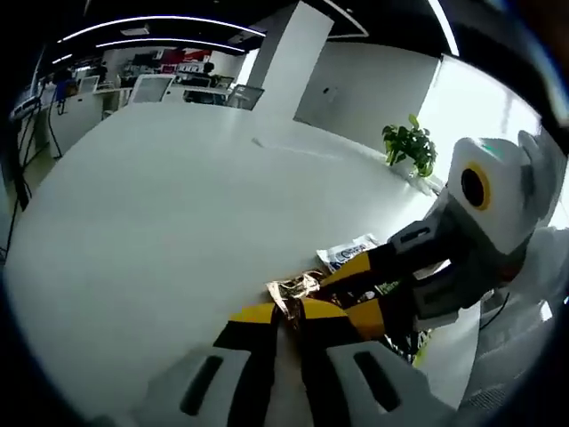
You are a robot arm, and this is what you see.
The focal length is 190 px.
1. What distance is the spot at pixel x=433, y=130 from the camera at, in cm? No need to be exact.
approximately 170 cm
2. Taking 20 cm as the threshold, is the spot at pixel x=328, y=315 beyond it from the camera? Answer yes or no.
no
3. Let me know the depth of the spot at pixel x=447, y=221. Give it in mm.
approximately 105 mm
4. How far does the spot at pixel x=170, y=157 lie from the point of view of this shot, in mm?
approximately 242 mm
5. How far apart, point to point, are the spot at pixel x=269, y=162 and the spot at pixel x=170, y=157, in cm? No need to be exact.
approximately 18 cm
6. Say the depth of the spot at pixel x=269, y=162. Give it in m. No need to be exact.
approximately 0.34 m
